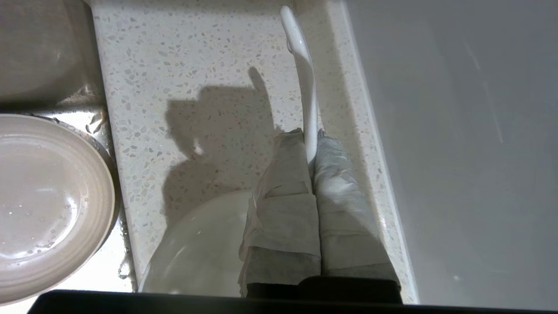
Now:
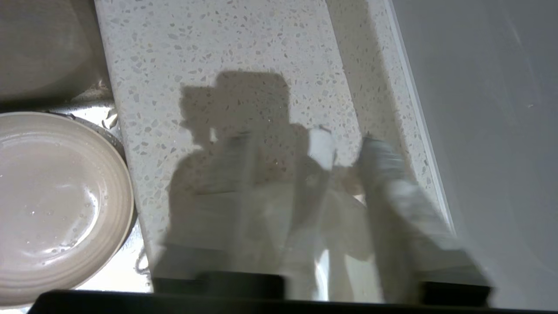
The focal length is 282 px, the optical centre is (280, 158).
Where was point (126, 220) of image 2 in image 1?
[105, 223]
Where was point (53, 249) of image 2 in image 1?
[29, 250]
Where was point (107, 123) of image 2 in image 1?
[91, 128]
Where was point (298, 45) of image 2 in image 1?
[274, 65]
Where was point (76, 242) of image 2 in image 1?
[53, 243]
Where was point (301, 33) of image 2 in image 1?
[277, 55]
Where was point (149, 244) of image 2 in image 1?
[134, 237]
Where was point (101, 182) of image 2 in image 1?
[82, 184]
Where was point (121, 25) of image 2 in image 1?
[117, 41]
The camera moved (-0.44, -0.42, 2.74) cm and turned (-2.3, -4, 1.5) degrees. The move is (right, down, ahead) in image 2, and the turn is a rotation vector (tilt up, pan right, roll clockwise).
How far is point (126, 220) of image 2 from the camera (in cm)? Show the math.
In image 1: (105, 223)
Lens distortion: small
With the camera's turn undone = (105, 223) rotated by (2.3, 4, -1.5) degrees = (134, 213)
Parallax in x = 134 - 126 = 8 px, too small to triangulate
Estimated depth ~ 34.3 cm
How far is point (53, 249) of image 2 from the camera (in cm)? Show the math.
In image 1: (29, 250)
Lens distortion: small
With the camera's turn undone = (29, 250) rotated by (2.3, 4, -1.5) degrees = (67, 239)
Parallax in x = 67 - 53 = 14 px
Pixels from centre = 67 - 280 = -213 px
Depth = (focal length * move right - pixels from centre * move ahead) / parallax = (282 * (-0.44) - (-213) * 2.74) / 14 = (-124.08 - (-583.62)) / 14 = 459.54 / 14 = 32.8 cm
